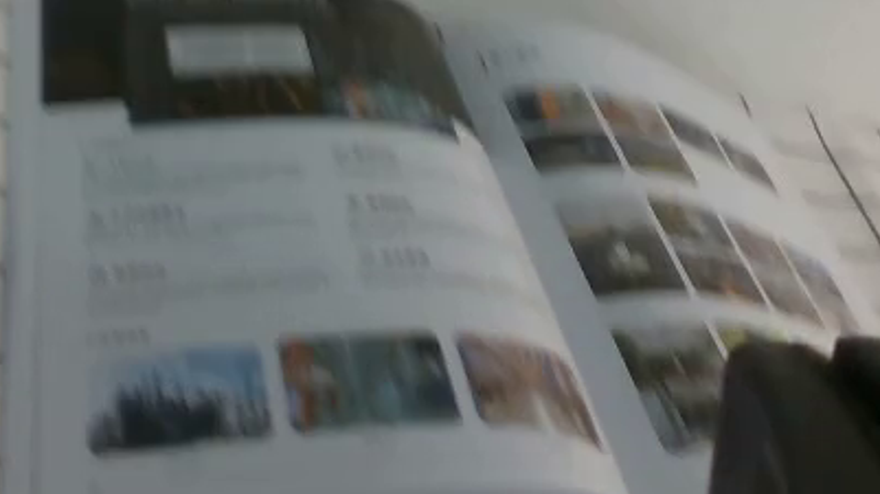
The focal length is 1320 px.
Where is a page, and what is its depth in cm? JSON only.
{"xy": [281, 323], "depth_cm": 46.7}
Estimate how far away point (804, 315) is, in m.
0.589
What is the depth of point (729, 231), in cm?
61.6
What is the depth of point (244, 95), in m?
0.566
